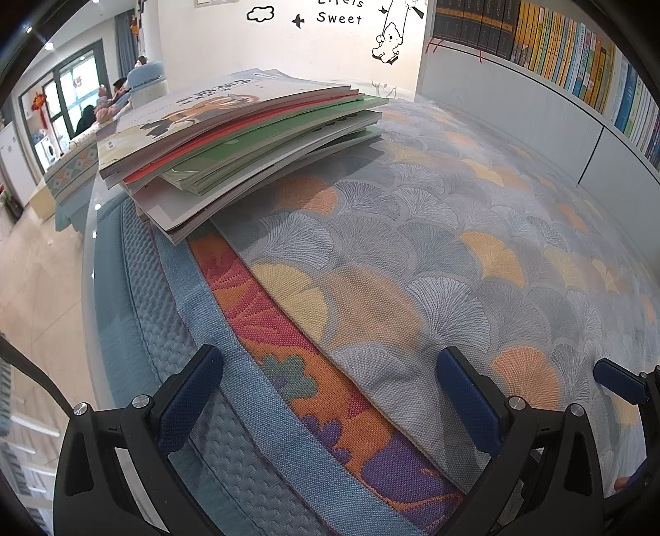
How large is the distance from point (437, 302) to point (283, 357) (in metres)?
0.079

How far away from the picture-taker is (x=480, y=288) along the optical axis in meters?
0.126

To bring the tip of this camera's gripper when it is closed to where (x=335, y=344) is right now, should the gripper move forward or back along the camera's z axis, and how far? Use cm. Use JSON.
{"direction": "back", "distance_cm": 2.8}

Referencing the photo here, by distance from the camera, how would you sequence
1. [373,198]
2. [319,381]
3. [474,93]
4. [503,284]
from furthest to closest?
[474,93], [373,198], [503,284], [319,381]

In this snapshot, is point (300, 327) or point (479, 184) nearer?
point (300, 327)

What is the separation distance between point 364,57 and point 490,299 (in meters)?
2.075

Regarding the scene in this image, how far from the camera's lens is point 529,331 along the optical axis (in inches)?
4.30

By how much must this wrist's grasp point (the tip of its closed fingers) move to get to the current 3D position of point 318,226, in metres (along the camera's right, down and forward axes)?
(-0.005, -0.063, 0.018)

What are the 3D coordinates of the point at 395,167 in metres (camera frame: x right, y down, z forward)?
(0.061, -0.094, 0.205)

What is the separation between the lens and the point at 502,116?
41.6cm

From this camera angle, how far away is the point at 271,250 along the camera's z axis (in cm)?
13.5

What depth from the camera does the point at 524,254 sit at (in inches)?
5.90

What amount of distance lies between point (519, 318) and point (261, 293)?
0.144 m

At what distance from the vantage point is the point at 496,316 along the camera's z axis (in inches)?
4.53

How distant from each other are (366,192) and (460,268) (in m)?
0.085

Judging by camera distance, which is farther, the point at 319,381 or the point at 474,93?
the point at 474,93

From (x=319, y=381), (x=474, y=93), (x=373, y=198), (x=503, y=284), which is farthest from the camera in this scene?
(x=474, y=93)

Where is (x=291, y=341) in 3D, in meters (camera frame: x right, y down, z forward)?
(-0.015, 0.028, 0.103)

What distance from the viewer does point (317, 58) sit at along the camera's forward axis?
1.220 metres

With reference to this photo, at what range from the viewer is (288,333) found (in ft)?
0.345

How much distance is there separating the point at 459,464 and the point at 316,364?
7.4 cm

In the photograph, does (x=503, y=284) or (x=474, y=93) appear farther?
(x=474, y=93)

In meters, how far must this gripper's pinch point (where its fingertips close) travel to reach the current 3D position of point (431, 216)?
0.111

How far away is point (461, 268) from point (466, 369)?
0.073 metres

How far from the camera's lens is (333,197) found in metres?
0.169

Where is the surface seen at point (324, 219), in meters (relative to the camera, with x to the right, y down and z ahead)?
(-0.001, -0.033, 0.153)

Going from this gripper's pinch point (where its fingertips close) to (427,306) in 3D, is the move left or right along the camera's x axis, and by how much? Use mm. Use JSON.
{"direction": "right", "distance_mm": 50}
